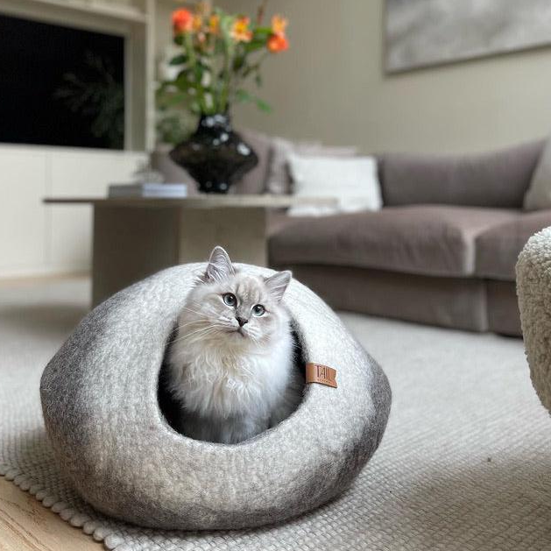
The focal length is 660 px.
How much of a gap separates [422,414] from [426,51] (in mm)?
2973

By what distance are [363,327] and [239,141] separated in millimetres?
887

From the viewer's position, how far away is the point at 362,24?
172 inches

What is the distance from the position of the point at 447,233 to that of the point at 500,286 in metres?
0.28

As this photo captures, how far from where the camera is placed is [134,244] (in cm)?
247

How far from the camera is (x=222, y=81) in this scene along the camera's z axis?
259 centimetres

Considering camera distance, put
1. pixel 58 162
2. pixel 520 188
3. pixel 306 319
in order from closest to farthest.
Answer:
pixel 306 319 < pixel 520 188 < pixel 58 162

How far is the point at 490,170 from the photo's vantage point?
3.28 metres

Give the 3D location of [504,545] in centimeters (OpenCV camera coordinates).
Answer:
(33, 39, 95)

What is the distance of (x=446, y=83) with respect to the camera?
394 cm

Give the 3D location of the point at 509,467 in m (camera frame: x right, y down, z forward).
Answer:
(0.44, 0.37, 1.26)

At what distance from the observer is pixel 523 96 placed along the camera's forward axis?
3637 mm

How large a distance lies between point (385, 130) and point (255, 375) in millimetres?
3581

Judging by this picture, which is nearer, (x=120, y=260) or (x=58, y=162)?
(x=120, y=260)

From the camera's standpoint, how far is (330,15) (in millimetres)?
4554

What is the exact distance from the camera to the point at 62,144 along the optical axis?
4768 mm

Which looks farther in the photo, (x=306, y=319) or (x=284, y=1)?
(x=284, y=1)

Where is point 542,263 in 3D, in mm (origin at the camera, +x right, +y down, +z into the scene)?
(341, -15, 852)

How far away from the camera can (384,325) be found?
2.71 meters

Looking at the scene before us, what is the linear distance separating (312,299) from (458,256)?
144cm

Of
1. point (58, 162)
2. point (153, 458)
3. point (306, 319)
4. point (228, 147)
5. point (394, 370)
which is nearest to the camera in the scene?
point (153, 458)

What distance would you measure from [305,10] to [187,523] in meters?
4.40

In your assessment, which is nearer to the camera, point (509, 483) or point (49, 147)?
point (509, 483)
